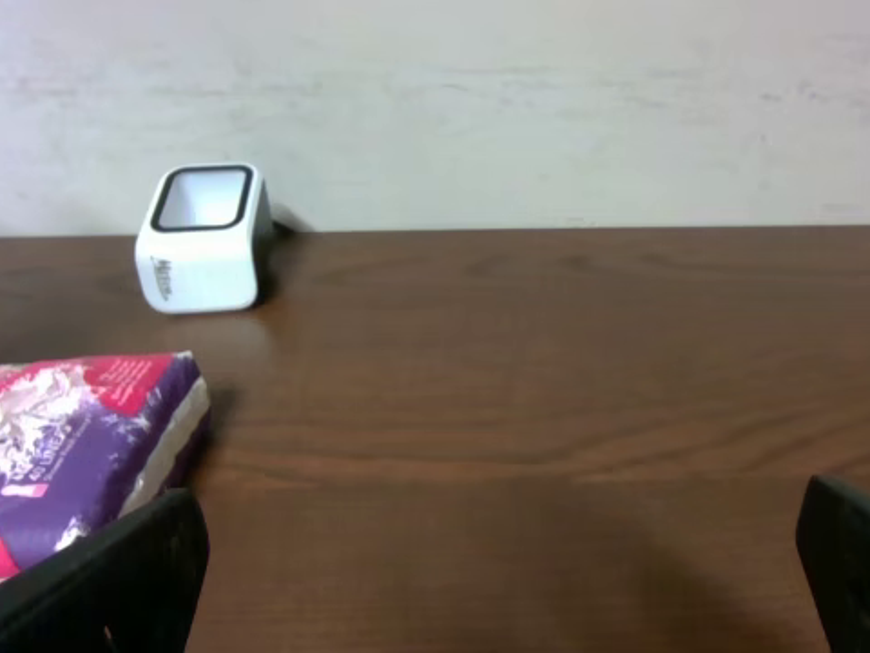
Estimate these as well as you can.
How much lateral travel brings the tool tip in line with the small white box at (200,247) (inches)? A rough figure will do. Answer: left by 9
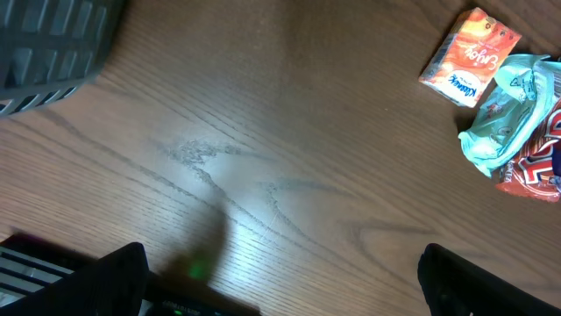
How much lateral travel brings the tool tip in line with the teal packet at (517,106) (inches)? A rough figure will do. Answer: right by 9
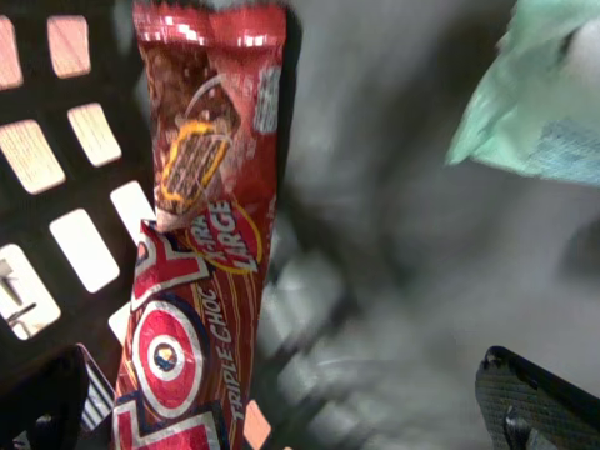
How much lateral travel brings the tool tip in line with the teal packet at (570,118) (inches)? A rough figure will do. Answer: right by 2
